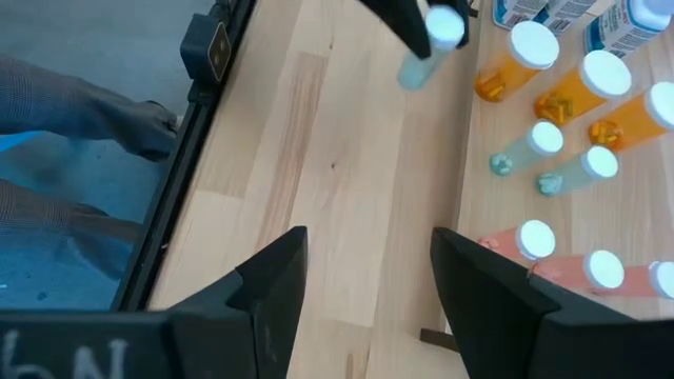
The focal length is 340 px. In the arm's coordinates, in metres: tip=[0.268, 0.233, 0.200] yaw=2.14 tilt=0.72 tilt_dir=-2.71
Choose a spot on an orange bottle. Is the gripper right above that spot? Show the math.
Orange bottle: at (639, 121)
Going straight down, the gripper lands at: (316, 292)
Gap right in the image ≈ 0.281 m
Gap up in the image ≈ 0.143 m
Image right, in the arm's axes = (cos(yaw), sin(yaw)) = (cos(2.14), sin(2.14)) = (-0.539, 0.842)
Image up, in the arm's axes = (-sin(yaw), cos(yaw)) = (-0.842, -0.539)
Move = gap right × image right + gap up × image up = 0.281 × (-0.539, 0.842) + 0.143 × (-0.842, -0.539) = (-0.272, 0.160) m
New position = tip + move = (0.268, 0.233) + (-0.272, 0.160) = (-0.004, 0.393) m
Length of the move = √((-0.272)² + 0.160²) = 0.316 m
Lined up (within 0.02 m)? 0.316 ≥ 0.02, so no
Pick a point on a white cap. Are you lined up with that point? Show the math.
White cap: at (532, 41)
Going straight down, the gripper lands at: (316, 292)
Gap right in the image ≈ 0.170 m
Gap up in the image ≈ 0.197 m
Image right, in the arm's axes = (cos(yaw), sin(yaw)) = (cos(2.14), sin(2.14)) = (-0.539, 0.842)
Image up, in the arm's axes = (-sin(yaw), cos(yaw)) = (-0.842, -0.539)
Move = gap right × image right + gap up × image up = 0.170 × (-0.539, 0.842) + 0.197 × (-0.842, -0.539) = (-0.258, 0.037) m
New position = tip + move = (0.268, 0.233) + (-0.258, 0.037) = (0.010, 0.270) m
Length of the move = √((-0.258)² + 0.037²) = 0.261 m
Lined up (within 0.02 m)? 0.261 ≥ 0.02, so no
